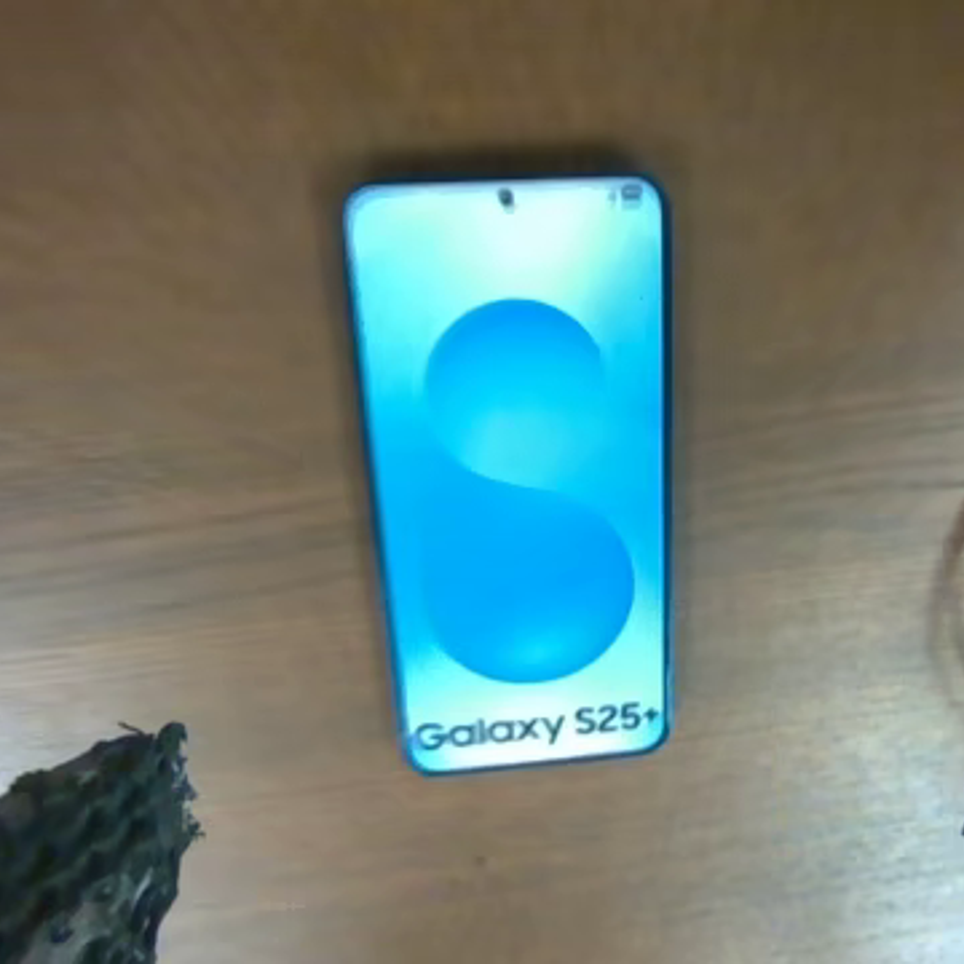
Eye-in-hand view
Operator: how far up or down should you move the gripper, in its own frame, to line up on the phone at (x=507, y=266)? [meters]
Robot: 0.029 meters up
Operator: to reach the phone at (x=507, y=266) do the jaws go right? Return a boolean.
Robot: false
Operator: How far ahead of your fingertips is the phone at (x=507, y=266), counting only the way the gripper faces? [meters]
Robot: 0.131 meters
